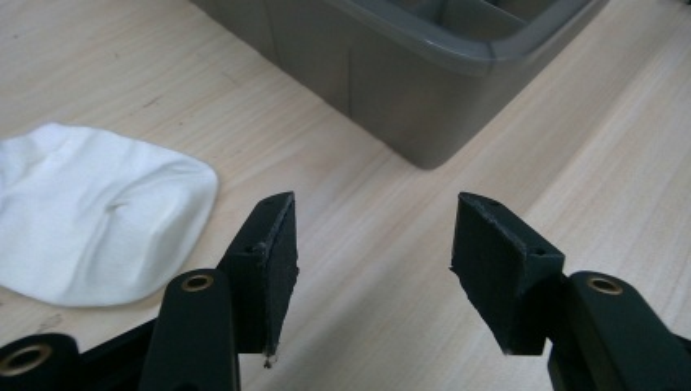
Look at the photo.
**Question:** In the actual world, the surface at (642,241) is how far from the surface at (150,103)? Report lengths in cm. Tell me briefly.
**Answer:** Just about 26.8 cm.

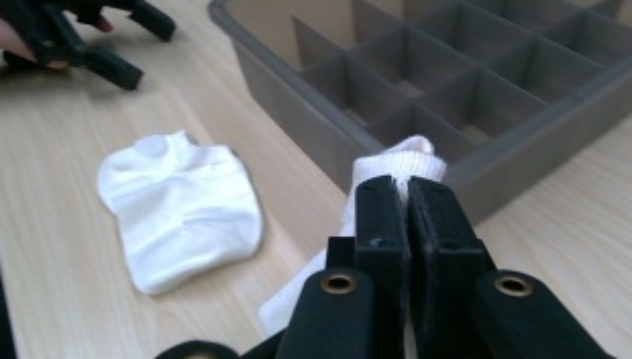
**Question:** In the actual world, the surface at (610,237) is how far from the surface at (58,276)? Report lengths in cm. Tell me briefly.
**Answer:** Just about 32.5 cm.

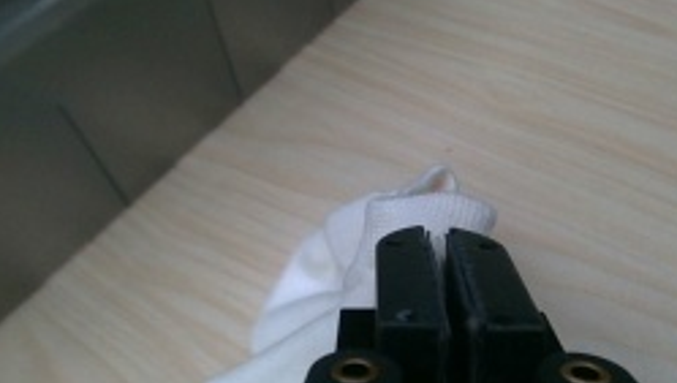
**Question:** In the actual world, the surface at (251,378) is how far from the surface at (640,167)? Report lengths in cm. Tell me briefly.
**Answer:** Just about 14.0 cm.

